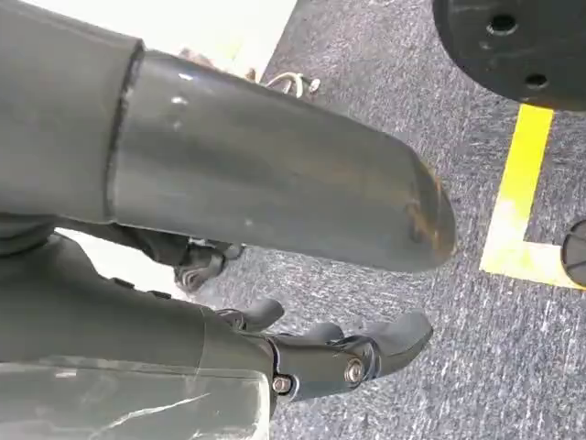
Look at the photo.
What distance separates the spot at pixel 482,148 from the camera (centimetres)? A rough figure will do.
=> about 83 centimetres
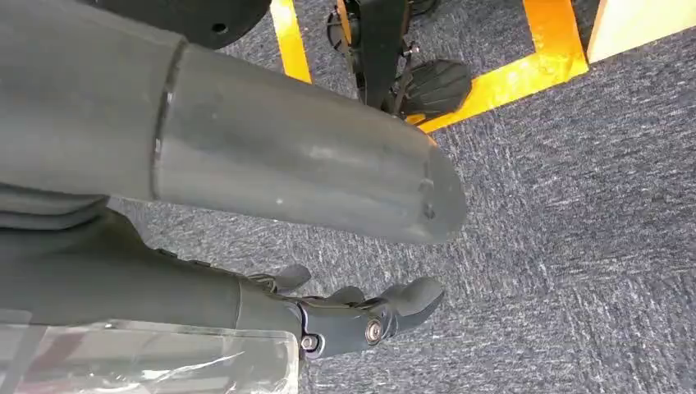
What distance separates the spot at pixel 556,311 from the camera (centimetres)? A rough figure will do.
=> about 63 centimetres
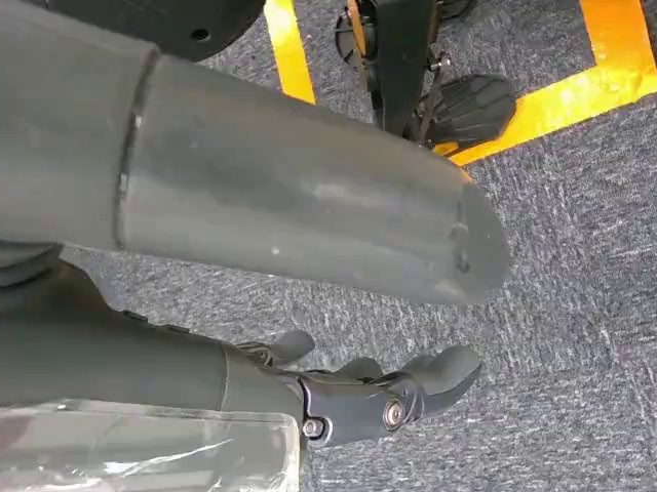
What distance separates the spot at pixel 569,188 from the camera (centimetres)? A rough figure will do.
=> about 64 centimetres
